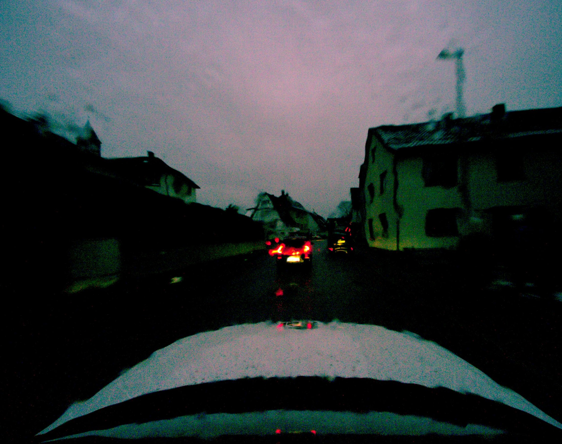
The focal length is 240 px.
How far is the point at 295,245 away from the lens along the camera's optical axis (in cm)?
968

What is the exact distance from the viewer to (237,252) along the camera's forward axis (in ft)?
59.0

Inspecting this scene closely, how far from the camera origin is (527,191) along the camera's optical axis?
1119 cm

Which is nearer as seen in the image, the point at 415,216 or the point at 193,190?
the point at 415,216

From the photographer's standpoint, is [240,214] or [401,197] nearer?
[401,197]

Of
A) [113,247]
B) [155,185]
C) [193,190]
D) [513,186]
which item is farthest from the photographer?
[193,190]

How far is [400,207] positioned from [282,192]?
50.7 m

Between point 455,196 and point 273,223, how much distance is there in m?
41.4

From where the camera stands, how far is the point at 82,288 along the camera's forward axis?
21.7 feet

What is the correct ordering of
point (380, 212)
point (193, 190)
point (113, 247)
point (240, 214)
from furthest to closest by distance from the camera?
point (193, 190), point (240, 214), point (380, 212), point (113, 247)

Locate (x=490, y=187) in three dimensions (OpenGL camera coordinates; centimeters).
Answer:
(1077, 176, -1165)

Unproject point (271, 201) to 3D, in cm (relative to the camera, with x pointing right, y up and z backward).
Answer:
(-186, 435, -5271)

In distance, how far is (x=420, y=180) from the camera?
12.5 m

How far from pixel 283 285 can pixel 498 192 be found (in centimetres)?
1186

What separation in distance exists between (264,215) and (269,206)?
8.10 feet

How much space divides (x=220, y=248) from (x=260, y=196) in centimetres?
3828

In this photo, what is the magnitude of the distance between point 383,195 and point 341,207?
2671cm

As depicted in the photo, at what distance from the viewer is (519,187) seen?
11.3 meters

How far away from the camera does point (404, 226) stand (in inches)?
495

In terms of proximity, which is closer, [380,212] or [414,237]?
[414,237]

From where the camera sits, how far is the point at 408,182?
1267 centimetres

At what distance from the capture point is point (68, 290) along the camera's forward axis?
6282mm

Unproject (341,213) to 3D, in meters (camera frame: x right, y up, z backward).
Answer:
(10.65, 1.38, -41.11)
